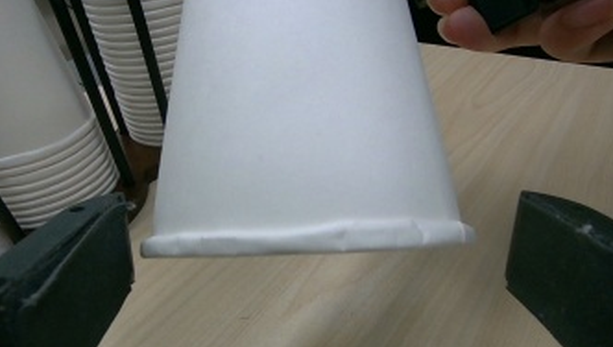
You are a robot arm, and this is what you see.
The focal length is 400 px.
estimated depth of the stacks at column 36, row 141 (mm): 191
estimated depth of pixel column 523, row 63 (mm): 397
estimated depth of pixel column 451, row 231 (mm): 73
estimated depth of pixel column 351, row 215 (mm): 67
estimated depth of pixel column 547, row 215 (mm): 82
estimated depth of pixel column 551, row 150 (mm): 272
